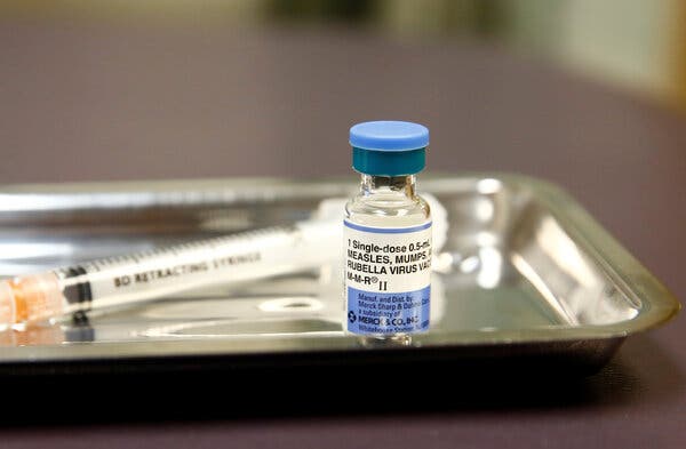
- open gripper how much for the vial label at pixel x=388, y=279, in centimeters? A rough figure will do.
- 2 centimetres.
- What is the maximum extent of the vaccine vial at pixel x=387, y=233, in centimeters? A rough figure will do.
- 4 centimetres.
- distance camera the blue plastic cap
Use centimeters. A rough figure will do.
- 29 centimetres.
